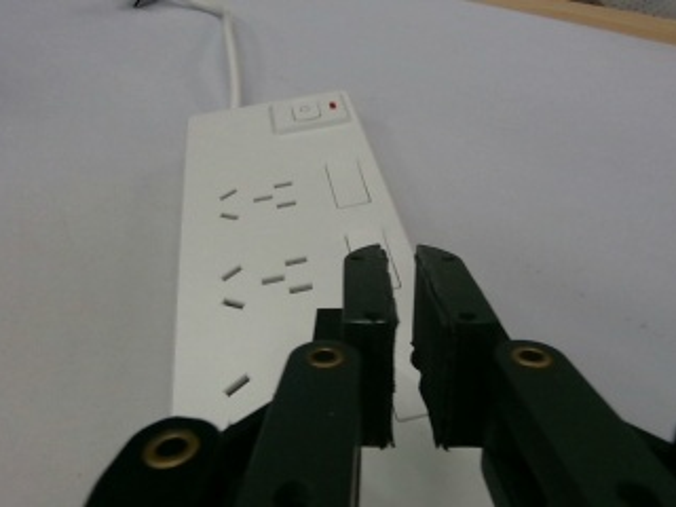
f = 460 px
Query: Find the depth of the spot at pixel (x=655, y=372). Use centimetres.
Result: The spot at pixel (x=655, y=372) lies at roughly 14.9 centimetres from the camera.
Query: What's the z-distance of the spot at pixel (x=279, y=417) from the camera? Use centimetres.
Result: The range from the camera to the spot at pixel (x=279, y=417) is 5.9 centimetres.
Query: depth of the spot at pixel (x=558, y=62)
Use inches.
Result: Along the camera's viewing axis, the spot at pixel (x=558, y=62) is 11.4 inches out.
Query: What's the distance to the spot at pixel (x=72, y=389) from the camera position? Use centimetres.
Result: The spot at pixel (x=72, y=389) sits 16.6 centimetres from the camera.
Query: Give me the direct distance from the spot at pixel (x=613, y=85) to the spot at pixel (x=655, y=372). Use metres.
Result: In the real scene, the spot at pixel (x=613, y=85) and the spot at pixel (x=655, y=372) are separated by 0.192 metres, point to point.
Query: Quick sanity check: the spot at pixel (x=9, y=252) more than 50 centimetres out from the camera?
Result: Nope
